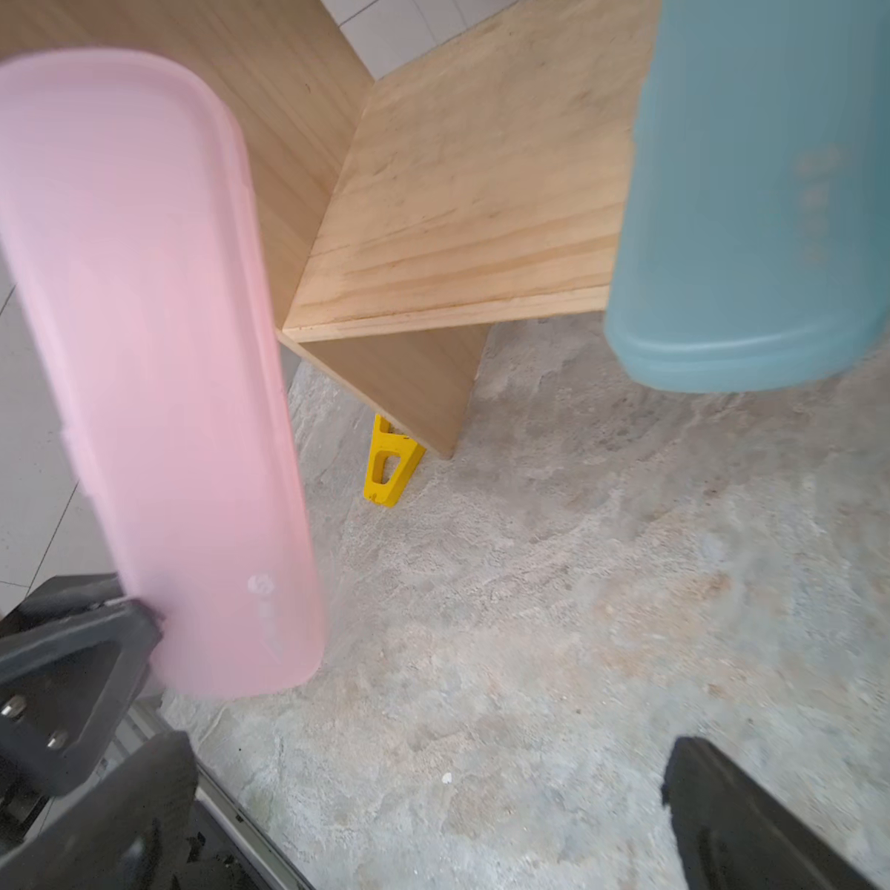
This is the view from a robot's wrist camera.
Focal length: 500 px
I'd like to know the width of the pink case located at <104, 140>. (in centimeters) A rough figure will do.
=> 8
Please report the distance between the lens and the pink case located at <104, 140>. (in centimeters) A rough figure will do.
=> 14
